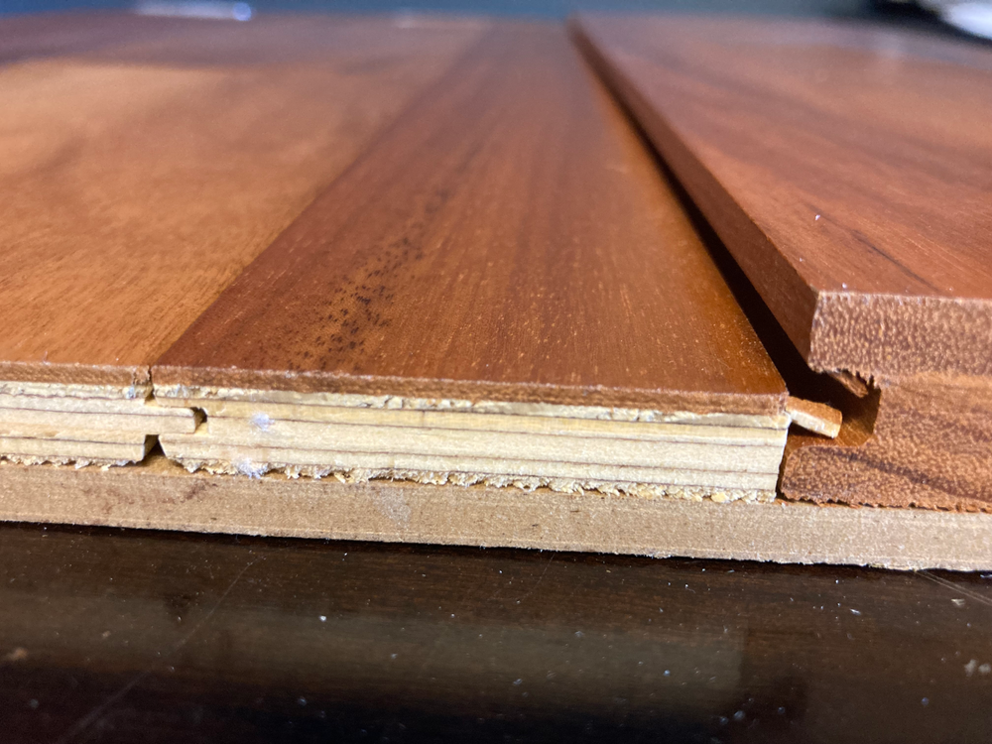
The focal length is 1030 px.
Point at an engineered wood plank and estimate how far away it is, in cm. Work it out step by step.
Pixel: (490, 306)
Endpoints: (163, 355), (728, 291)
Size in the image = √((728 − 163)² + (355 − 291)²) = 569 px
Physical size ≈ 5.7 cm
Distance = focal length × physical size ÷ size in the image = 1030 × 5.7 ÷ 569 = 10.3 cm
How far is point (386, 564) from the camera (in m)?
0.10
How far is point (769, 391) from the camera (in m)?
0.09
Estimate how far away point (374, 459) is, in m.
0.10
